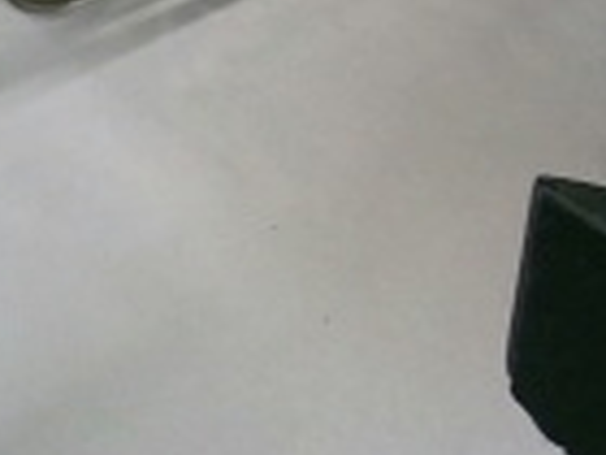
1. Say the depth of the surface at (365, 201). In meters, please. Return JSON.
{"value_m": 0.259}
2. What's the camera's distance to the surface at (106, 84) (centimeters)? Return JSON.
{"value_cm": 25.0}
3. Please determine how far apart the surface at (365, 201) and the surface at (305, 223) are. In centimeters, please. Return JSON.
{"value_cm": 2.2}
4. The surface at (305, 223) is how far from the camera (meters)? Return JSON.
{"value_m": 0.245}
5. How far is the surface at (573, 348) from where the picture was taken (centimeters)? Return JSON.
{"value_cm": 9.8}
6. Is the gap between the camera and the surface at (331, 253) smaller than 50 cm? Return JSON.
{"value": true}
